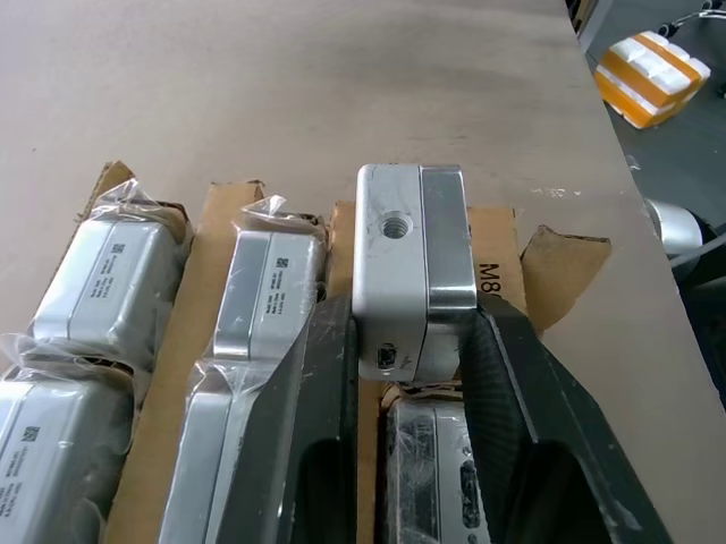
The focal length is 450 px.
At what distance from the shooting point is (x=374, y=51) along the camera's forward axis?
248 mm

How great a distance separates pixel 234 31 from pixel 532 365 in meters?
0.249

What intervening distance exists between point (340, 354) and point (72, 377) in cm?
7.2

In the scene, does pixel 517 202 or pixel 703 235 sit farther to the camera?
pixel 703 235

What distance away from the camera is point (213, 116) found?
0.693 feet

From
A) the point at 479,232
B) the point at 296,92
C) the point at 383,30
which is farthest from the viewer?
the point at 383,30

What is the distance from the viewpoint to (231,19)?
249 mm

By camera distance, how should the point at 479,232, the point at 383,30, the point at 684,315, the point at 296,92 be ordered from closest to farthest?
1. the point at 479,232
2. the point at 684,315
3. the point at 296,92
4. the point at 383,30

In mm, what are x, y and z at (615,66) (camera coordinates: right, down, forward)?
(777, -647, 1368)

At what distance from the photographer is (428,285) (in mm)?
84

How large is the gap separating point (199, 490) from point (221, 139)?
15.7cm

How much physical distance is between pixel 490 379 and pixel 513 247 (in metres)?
0.076

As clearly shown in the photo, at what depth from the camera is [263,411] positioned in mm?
67

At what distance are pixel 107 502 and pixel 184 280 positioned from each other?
0.198ft

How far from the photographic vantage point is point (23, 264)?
6.39 inches

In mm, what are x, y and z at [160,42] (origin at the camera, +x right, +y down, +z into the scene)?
(-107, -123, 234)

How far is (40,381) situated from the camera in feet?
0.337

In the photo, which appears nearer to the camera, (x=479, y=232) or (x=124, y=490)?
(x=124, y=490)

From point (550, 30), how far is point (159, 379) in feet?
0.960

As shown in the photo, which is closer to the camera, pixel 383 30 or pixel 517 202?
pixel 517 202

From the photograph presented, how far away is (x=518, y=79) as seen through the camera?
24.7 centimetres

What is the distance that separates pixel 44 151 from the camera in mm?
190

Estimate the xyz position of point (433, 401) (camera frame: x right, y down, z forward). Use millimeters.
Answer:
(17, 30, 107)
